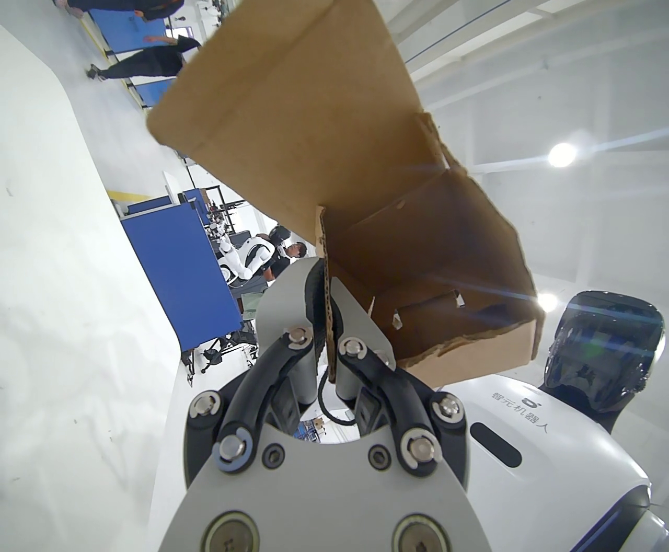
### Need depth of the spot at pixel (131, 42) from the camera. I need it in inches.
123.6 in

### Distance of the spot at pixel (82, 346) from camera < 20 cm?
no

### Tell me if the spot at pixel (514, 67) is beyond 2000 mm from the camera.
yes

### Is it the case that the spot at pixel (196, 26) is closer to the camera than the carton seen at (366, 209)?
no

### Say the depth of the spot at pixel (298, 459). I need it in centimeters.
5.8 cm

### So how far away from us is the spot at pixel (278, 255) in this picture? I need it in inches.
99.9 in

